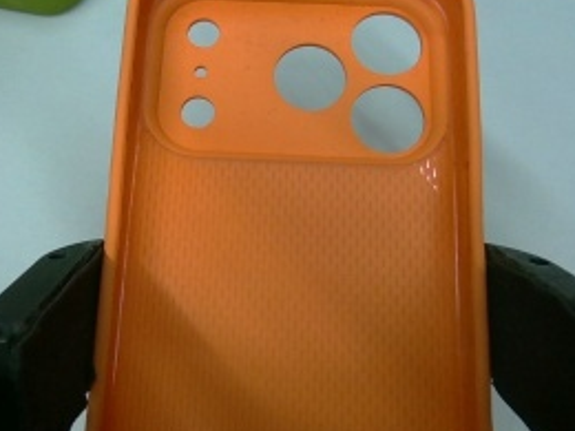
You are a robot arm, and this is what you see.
Looking through the camera, the soft orange phone case @ [293, 288] is about 9.0 cm away.
Weighing the point at [319, 45] against the point at [542, 334] for camera distance, the nearer is the point at [542, 334].
The real-world distance between the soft orange phone case @ [293, 288] and the point at [319, 45] is approximately 5.1 cm.
The depth of the point at [401, 301] is 9.1 cm.
